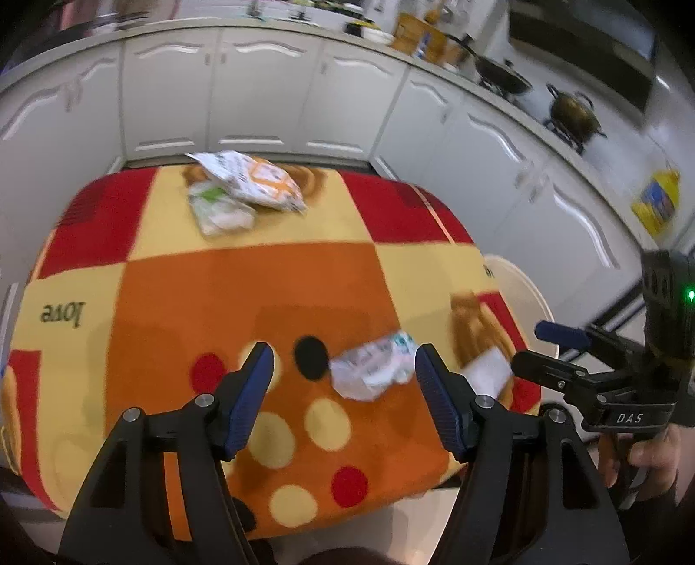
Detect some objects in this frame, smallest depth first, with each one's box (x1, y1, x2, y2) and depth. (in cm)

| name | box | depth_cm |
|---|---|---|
| clear plastic packet | [329, 331, 417, 401] | 15.7 |
| white paper | [459, 347, 512, 399] | 17.9 |
| clear plastic packet | [188, 180, 256, 236] | 22.1 |
| clear plastic packet | [188, 150, 306, 211] | 25.2 |

